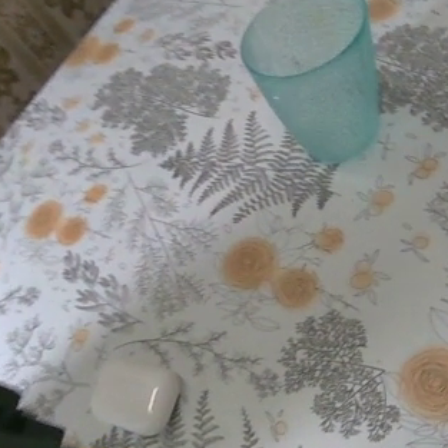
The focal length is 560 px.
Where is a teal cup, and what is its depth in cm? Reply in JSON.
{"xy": [307, 45], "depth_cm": 35.2}
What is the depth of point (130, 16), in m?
0.600
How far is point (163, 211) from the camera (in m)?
0.447
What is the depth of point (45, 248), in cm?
48.7
